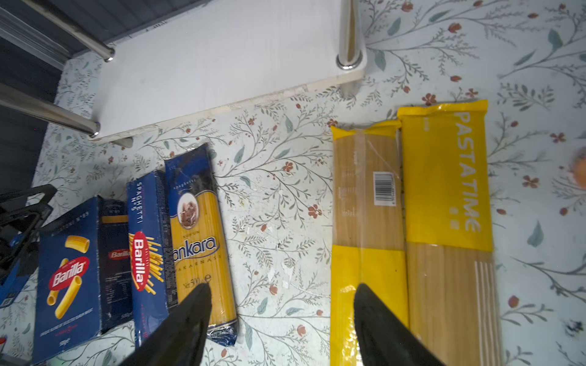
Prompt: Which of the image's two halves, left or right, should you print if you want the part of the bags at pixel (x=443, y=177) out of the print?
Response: left

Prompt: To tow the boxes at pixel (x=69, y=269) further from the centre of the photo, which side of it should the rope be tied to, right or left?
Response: left

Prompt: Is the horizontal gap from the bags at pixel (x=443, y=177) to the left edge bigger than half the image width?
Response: yes

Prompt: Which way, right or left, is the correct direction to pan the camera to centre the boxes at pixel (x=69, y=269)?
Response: left

